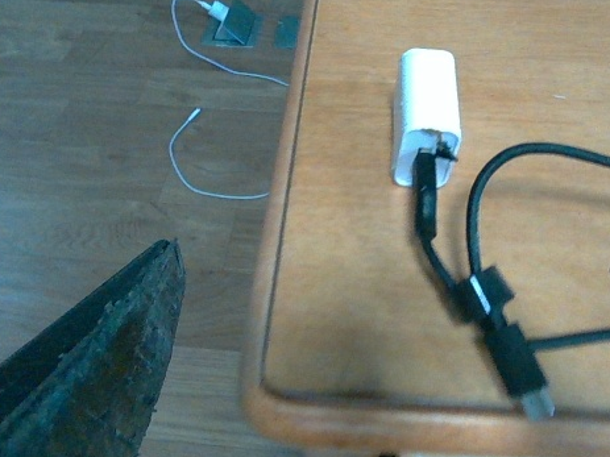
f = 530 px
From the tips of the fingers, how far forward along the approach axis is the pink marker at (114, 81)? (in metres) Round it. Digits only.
pink marker not visible
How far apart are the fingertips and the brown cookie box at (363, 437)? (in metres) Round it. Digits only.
brown cookie box not found
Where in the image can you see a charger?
(427, 113)
